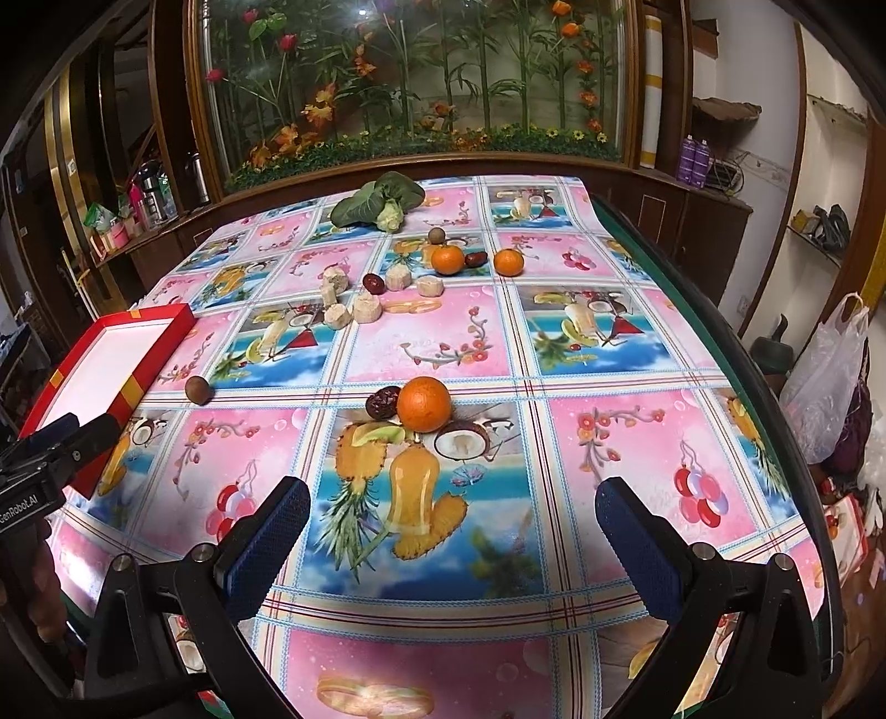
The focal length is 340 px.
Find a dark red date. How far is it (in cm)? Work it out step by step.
Position in the image: (382, 402)
Edges: (378, 420), (384, 387)
Apparent span = sqrt((384 - 378)^2 + (420 - 387)^2) = 34 px
True span ≈ 2.2 cm
Distance from the camera = focal length * true span / apparent span = 340 * 2.2 / 34 = 22.0 cm
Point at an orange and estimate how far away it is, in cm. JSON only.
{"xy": [424, 402], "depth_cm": 19.6}
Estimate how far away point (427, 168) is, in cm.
109.7
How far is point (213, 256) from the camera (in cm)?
49.4
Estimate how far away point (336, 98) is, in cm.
91.5
